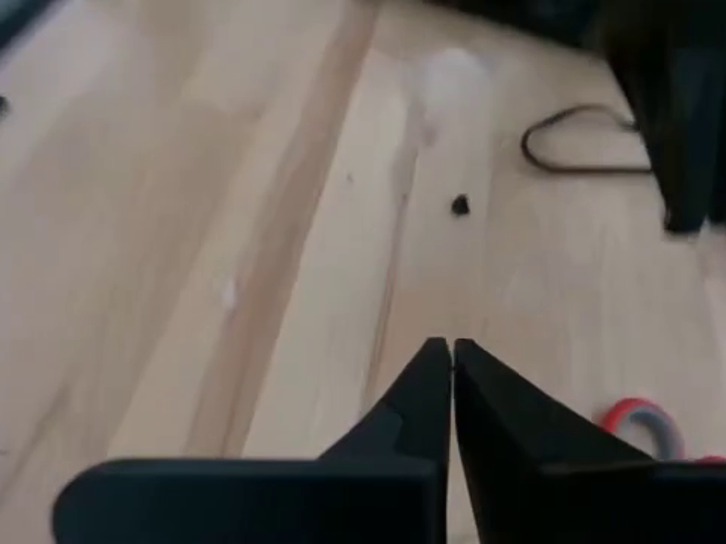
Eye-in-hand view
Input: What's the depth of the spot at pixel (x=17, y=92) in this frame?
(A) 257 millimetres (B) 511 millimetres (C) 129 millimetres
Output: A
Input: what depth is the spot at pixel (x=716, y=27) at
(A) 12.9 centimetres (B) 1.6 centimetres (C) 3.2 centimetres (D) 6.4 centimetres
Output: A
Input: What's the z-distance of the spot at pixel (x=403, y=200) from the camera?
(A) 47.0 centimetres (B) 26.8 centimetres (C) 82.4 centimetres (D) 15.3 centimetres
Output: B
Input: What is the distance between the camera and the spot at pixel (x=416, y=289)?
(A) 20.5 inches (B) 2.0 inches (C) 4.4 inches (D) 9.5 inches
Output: D
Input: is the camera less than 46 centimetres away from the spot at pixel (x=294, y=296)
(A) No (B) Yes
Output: B
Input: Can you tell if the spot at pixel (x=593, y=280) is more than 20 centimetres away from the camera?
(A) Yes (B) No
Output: A
